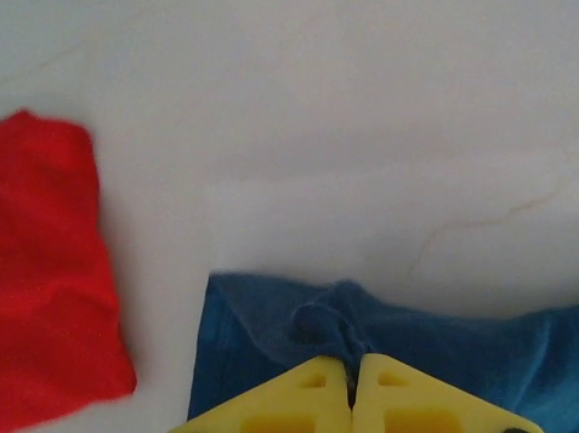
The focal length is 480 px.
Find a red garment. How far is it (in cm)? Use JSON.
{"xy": [24, 267], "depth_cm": 24.7}
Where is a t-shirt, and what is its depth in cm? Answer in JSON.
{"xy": [334, 320], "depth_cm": 12.0}
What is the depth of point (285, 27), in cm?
28.0
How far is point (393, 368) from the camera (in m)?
0.085
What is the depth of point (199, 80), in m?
0.281
